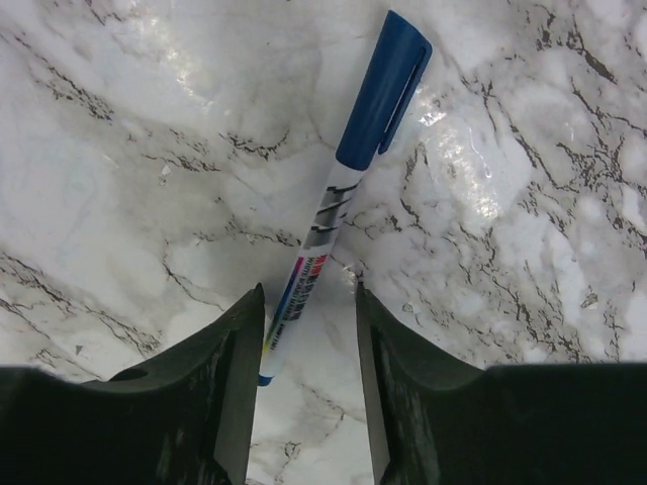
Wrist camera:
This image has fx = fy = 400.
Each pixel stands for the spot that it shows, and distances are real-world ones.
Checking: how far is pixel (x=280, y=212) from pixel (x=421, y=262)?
5.4 cm
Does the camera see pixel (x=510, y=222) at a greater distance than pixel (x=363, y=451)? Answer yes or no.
yes
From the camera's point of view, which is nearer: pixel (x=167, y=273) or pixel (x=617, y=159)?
pixel (x=617, y=159)
